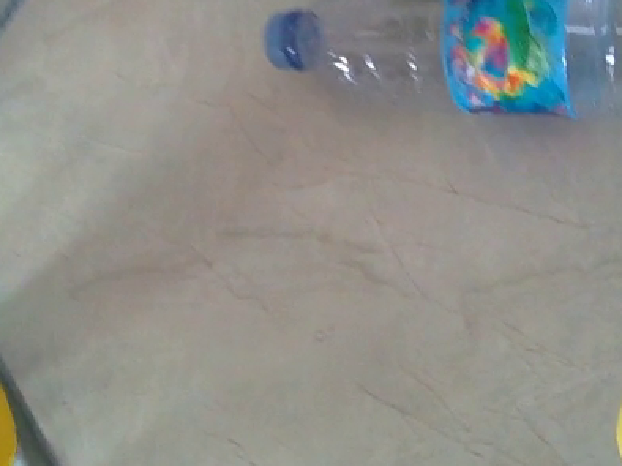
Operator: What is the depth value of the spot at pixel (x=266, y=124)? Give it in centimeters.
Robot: 36.7
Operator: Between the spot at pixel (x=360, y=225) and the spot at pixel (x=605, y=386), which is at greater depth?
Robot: spot at pixel (x=360, y=225)
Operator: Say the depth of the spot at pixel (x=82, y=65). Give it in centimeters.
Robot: 50.2
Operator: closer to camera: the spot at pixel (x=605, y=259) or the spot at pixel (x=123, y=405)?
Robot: spot at pixel (x=605, y=259)
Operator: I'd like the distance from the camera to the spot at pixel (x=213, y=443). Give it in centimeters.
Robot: 32.0
